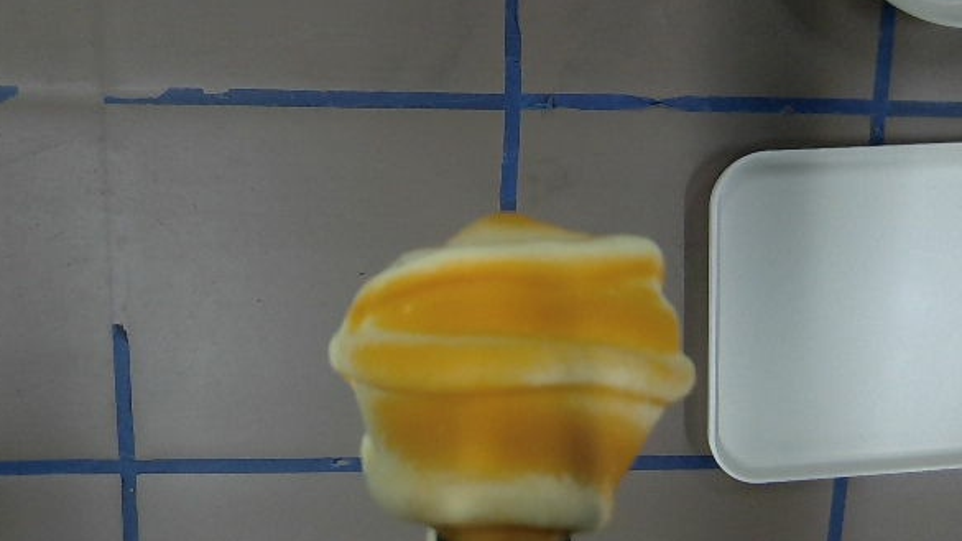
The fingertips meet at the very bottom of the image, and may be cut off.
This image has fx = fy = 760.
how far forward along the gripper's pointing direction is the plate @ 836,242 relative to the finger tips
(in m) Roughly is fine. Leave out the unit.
0.34
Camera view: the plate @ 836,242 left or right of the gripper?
right
